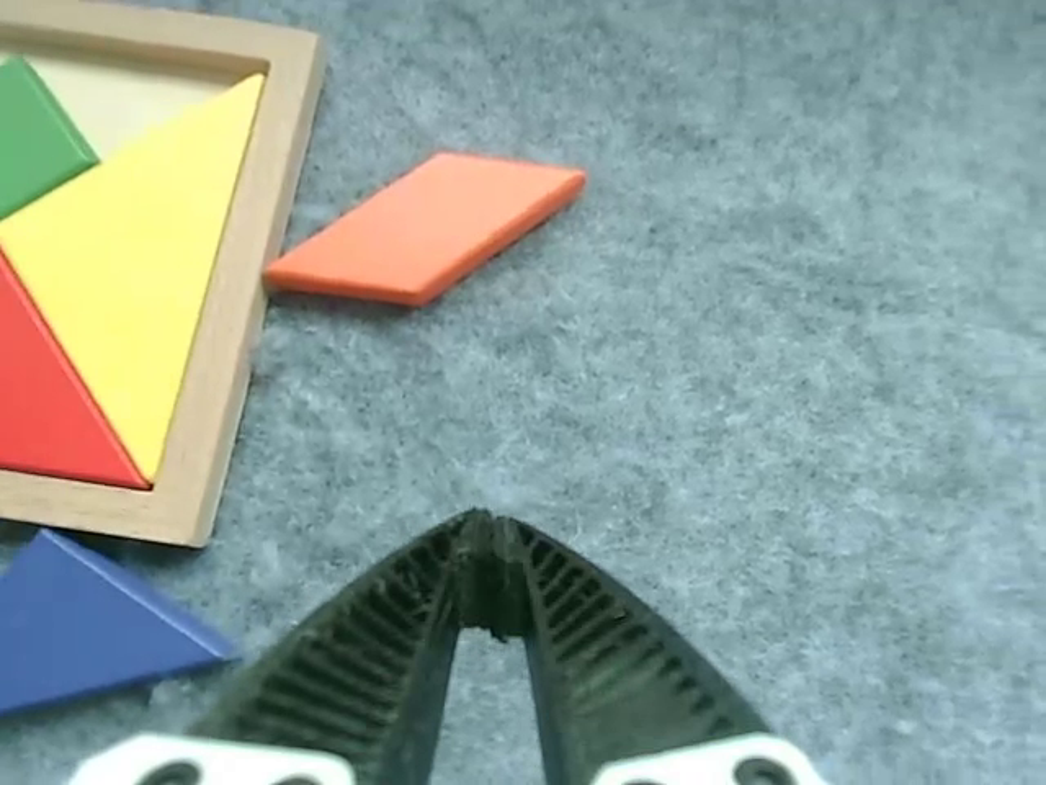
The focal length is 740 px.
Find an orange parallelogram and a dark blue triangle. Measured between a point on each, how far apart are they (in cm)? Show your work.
Orange parallelogram: at (425, 224), depth ≈ 16.5 cm
Dark blue triangle: at (82, 620), depth ≈ 14.3 cm
Difference in the image plane ≈ 10.3 cm
Depth difference = 16.5 - 14.3 = 2.2 cm
Total distance = √(difference in the image plane² + depth difference²) = √(10.3² + 2.2²) = 10.5 cm
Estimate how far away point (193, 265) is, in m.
0.16
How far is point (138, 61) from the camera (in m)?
0.18
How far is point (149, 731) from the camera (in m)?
0.15
